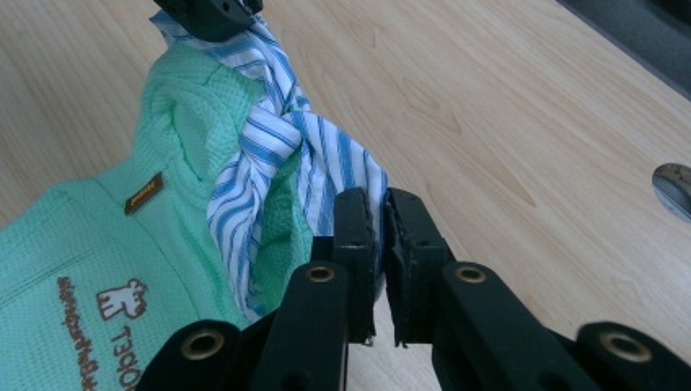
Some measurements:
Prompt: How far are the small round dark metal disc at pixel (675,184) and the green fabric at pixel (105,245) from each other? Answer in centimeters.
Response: roughly 37.5cm

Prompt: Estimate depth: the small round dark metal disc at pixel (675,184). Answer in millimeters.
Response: Around 249mm.

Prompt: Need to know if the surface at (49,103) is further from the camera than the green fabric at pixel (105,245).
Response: yes

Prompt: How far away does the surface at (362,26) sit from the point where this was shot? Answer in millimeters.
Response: Close to 288mm.

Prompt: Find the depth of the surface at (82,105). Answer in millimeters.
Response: I'd estimate 237mm.

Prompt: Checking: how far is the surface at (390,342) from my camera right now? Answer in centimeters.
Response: Looks like 19.1cm.

